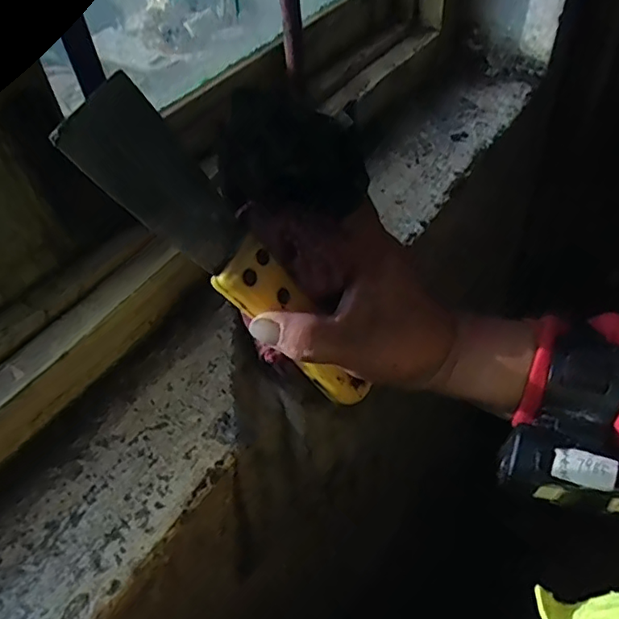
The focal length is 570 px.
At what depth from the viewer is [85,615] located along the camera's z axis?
25.3cm

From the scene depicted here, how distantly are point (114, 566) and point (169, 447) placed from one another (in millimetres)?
62

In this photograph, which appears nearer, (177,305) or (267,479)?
(267,479)

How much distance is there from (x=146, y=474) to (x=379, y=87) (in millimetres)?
358

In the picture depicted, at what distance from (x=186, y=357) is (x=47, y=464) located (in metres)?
0.09

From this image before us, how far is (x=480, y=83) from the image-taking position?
541mm

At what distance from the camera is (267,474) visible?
327 mm

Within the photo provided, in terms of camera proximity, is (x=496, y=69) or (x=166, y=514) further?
(x=496, y=69)

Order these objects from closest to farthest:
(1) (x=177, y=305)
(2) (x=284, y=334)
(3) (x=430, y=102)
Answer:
1. (2) (x=284, y=334)
2. (1) (x=177, y=305)
3. (3) (x=430, y=102)

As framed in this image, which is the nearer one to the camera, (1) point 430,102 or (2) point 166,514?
(2) point 166,514

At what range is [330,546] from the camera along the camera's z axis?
54.6cm

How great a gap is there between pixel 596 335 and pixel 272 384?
17.7 cm

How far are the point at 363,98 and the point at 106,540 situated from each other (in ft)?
1.22

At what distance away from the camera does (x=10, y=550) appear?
0.894 feet

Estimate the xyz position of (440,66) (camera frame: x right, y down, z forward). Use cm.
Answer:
(12.2, -22.7, 53.1)

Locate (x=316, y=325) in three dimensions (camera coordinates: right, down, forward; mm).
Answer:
(3, 8, 281)

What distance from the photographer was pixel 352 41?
511 millimetres

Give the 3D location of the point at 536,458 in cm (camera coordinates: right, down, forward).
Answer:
(11.4, 7.5, 28.6)

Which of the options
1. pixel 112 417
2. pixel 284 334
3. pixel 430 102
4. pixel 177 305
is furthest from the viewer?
pixel 430 102

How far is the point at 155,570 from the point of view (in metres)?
0.27

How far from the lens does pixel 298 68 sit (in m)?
0.43

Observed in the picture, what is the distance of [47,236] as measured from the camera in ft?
1.08

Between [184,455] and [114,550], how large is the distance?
0.06 metres
